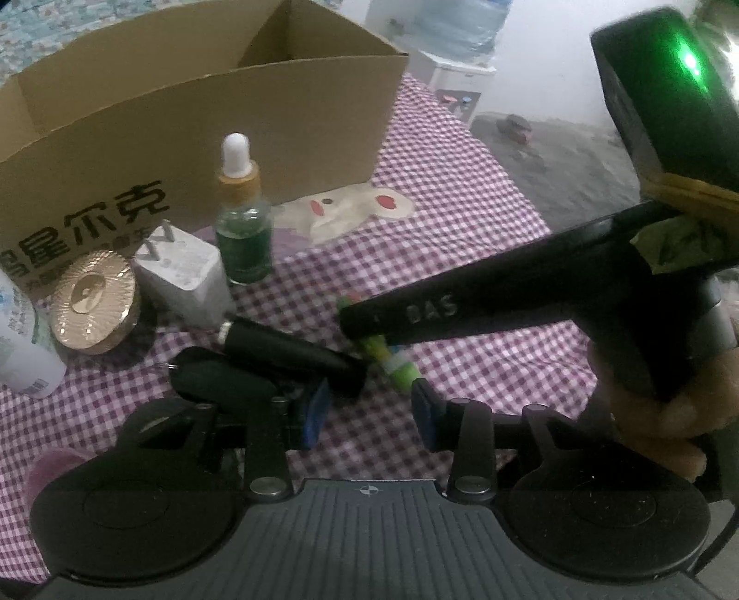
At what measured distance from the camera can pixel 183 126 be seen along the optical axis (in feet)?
0.451

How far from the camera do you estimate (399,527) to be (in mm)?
51

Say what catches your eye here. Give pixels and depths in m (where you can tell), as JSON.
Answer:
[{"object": "white bottle", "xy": [18, 341]}, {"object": "black key fob", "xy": [212, 378], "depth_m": 0.156}, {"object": "gold round lid", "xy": [92, 300], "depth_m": 0.130}, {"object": "white plug charger", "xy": [184, 277], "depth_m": 0.144}, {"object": "floor", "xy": [554, 152], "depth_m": 1.369}, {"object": "open cardboard box", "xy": [184, 115], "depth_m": 0.133}]

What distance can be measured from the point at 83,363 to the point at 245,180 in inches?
5.75

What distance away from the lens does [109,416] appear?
0.143 m

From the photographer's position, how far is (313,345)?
172mm

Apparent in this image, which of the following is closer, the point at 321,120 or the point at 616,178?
the point at 321,120

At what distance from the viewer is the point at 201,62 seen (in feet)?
0.852

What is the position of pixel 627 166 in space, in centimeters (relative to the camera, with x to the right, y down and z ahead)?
(164.4, -87.8, 162.7)

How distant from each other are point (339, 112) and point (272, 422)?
17.7cm

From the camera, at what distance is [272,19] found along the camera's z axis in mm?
256

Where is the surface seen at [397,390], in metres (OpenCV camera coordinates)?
(0.015, 0.047, 0.185)

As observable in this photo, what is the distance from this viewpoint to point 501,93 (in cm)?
126.5

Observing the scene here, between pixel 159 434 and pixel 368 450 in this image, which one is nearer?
pixel 159 434

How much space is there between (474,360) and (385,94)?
17.6cm

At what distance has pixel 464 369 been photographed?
7.93 inches

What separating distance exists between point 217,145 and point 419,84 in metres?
0.324

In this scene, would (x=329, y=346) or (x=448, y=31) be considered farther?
(x=448, y=31)
